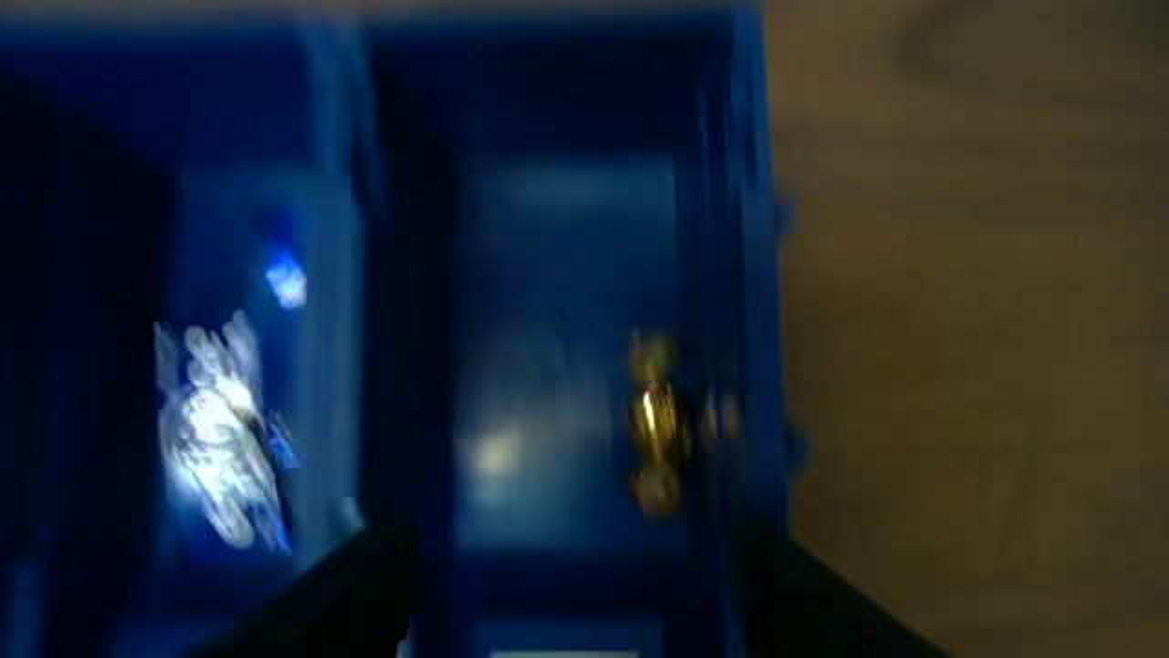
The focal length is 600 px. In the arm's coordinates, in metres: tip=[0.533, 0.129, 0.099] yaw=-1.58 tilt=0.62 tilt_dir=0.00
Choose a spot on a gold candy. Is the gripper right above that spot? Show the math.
Gold candy: at (654, 435)
Where the gripper would land: (585, 463)
Gap right in the picture ~ 0.022 m
Gap up in the picture ~ 0.010 m
Picture right, in the arm's axes = (cos(yaw), sin(yaw)) = (cos(-1.58), sin(-1.58)) = (-0.009, -1.000)
Picture up, in the arm's axes = (-sin(yaw), cos(yaw)) = (1.000, -0.009)
Move = gap right * picture right + gap up * picture up = 0.022 * (-0.009, -1.000) + 0.010 * (1.000, -0.009) = (0.010, -0.022) m
Goal = tip + move = (0.533, 0.129) + (0.010, -0.022) = (0.543, 0.107) m
Length of the move = sqrt(0.010**2 + (-0.022)**2) = 0.024 m
Lined up (within 0.02 m)? 0.024 >= 0.02, so no
